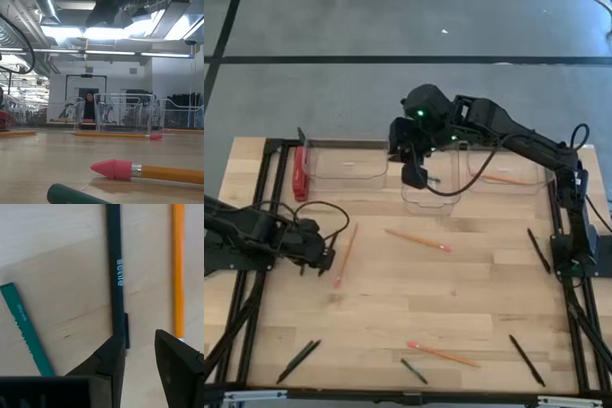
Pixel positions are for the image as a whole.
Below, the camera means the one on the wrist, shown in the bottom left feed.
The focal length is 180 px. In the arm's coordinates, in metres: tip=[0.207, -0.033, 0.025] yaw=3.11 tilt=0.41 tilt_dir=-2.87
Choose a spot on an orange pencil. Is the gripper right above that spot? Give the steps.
Orange pencil: at (178, 266)
Where the gripper would land: (118, 324)
Error right in the image: about 0.052 m
Error up in the image: about 0.043 m
Image right, in the arm's axes = (cos(yaw), sin(yaw)) = (cos(3.11), sin(3.11)) = (-1.000, 0.032)
Image up, in the arm's axes = (-sin(yaw), cos(yaw)) = (-0.032, -1.000)
Move = error right * image right + error up * image up = 0.052 * (-1.000, 0.032) + 0.043 * (-0.032, -1.000) = (-0.053, -0.041) m
Target = tip + move = (0.207, -0.033) + (-0.053, -0.041) = (0.154, -0.074) m
Length of the move = sqrt((-0.053)^2 + (-0.041)^2) = 0.067 m
Lined up (within 0.02 m)? 0.067 >= 0.02, so no
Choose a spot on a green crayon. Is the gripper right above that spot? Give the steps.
Green crayon: at (26, 326)
Where the gripper would land: (118, 324)
Error right in the image: about -0.062 m
Error up in the image: about 0.006 m
Image right, in the arm's axes = (cos(yaw), sin(yaw)) = (cos(3.11), sin(3.11)) = (-1.000, 0.032)
Image up, in the arm's axes = (-sin(yaw), cos(yaw)) = (-0.032, -1.000)
Move = error right * image right + error up * image up = -0.062 * (-1.000, 0.032) + 0.006 * (-0.032, -1.000) = (0.062, -0.008) m
Target = tip + move = (0.207, -0.033) + (0.062, -0.008) = (0.269, -0.041) m
Length of the move = sqrt(0.062^2 + (-0.008)^2) = 0.063 m
Lined up (within 0.02 m)? 0.063 >= 0.02, so no
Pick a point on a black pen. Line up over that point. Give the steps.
Black pen: at (115, 271)
Where the gripper would land: (118, 324)
Error right in the image: about -0.002 m
Error up in the image: about 0.039 m
Image right, in the arm's axes = (cos(yaw), sin(yaw)) = (cos(3.11), sin(3.11)) = (-1.000, 0.032)
Image up, in the arm's axes = (-sin(yaw), cos(yaw)) = (-0.032, -1.000)
Move = error right * image right + error up * image up = -0.002 * (-1.000, 0.032) + 0.039 * (-0.032, -1.000) = (0.001, -0.039) m
Target = tip + move = (0.207, -0.033) + (0.001, -0.039) = (0.208, -0.072) m
Length of the move = sqrt(0.001^2 + (-0.039)^2) = 0.039 m
Already lined up (within 0.02 m)? 0.039 >= 0.02, so no
